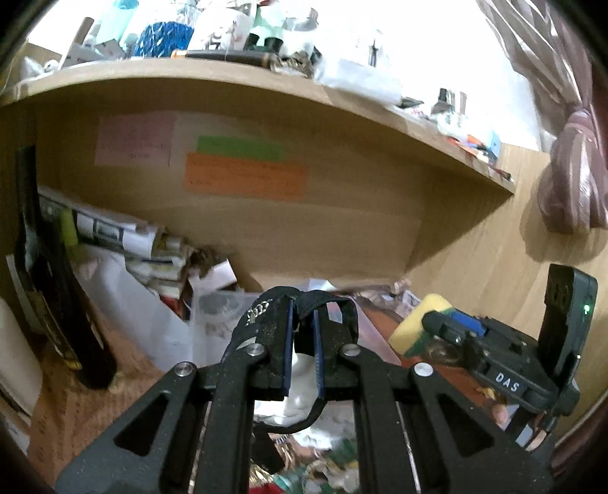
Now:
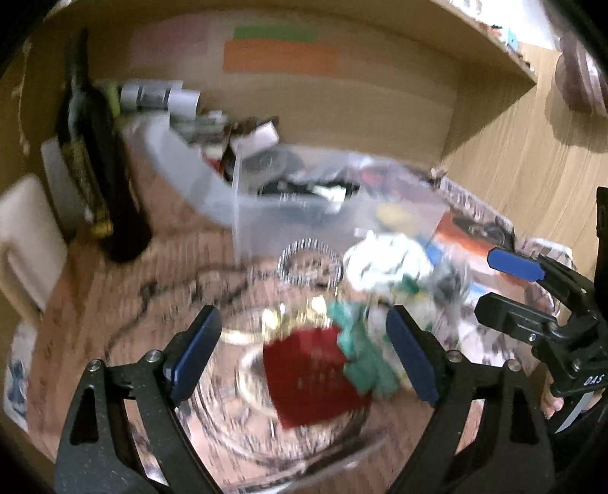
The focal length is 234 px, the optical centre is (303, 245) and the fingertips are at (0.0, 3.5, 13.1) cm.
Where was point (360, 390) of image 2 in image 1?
out of view
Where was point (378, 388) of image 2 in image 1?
out of view
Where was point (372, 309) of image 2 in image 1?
[308, 481]
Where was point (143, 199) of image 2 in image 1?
[106, 337]
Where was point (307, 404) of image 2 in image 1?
out of view
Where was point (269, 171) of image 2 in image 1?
[226, 312]
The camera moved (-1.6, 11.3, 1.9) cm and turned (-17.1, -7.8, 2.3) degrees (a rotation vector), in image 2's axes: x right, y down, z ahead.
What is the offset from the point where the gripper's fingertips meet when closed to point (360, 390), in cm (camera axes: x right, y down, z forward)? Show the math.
In image 1: out of view, so can't triangulate
Estimated depth ~ 13.4 cm
Right of the camera ~ 3.9 cm
Down from the camera ~ 9.9 cm
From the fingertips = (right, down, depth) - fingertips = (3.9, 9.9, 13.4) - (0.0, 3.5, 13.1) = (3.9, 6.4, 0.3) cm
Between the fingers? no
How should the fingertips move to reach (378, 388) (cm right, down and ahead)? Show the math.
In image 1: out of view, so can't triangulate
Estimated depth ~ 13.5 cm
Right of the camera ~ 5.2 cm
Down from the camera ~ 9.9 cm
From the fingertips = (right, down, depth) - fingertips = (5.2, 9.9, 13.5) - (0.0, 3.5, 13.1) = (5.2, 6.4, 0.4) cm
Between the fingers? no
